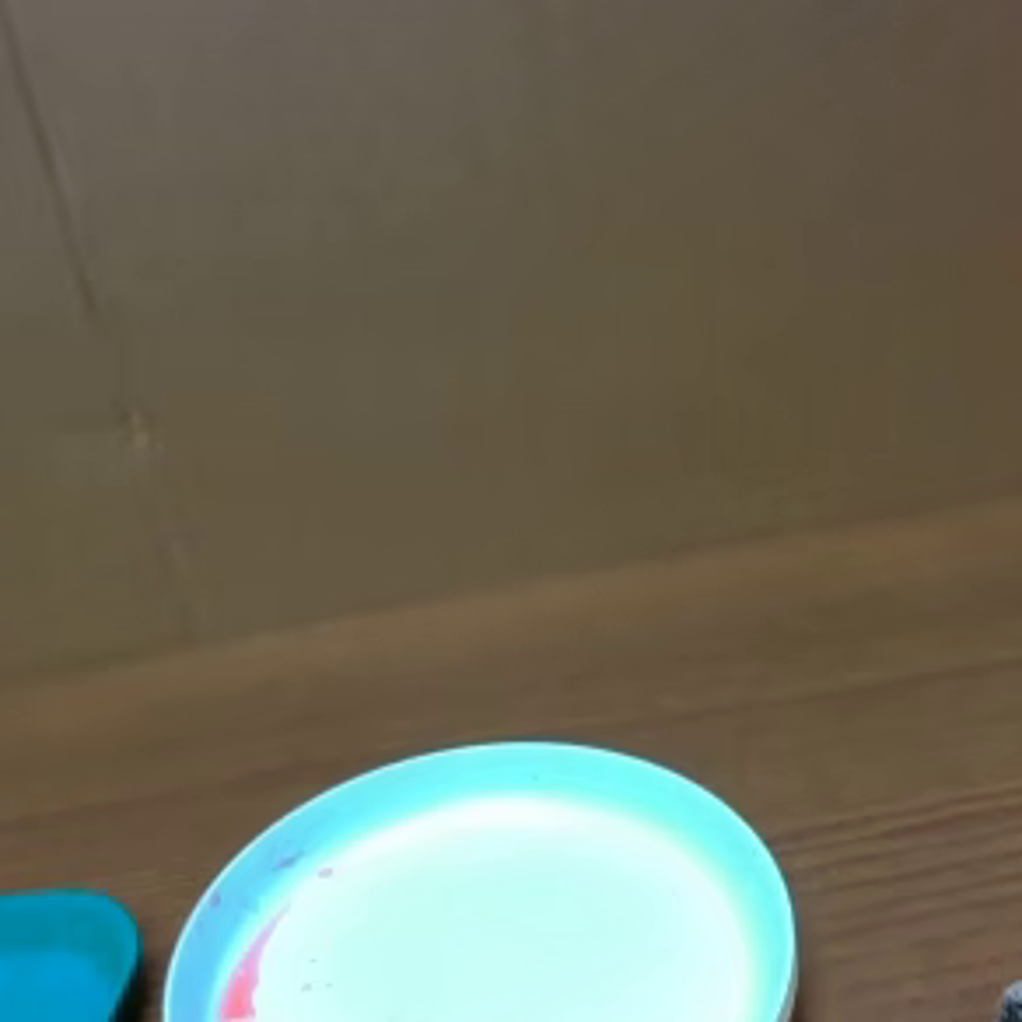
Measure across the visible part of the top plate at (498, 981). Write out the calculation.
Real size ≈ 18.0 cm
Edge pixels: (166, 997), (796, 997)
Apparent size = 796 - 166 = 630 px
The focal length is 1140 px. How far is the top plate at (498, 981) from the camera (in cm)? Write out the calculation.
Distance = focal length * real size / apparent size = 1140 * 18.0 / 630 = 32.6 cm
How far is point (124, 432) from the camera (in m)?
0.610
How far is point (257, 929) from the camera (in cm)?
37.5
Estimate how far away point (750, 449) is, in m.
0.600
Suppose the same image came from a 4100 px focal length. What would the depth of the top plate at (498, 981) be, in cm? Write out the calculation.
Distance = focal length * real size / apparent size = 4100 * 18.0 / 630 = 117.1 cm
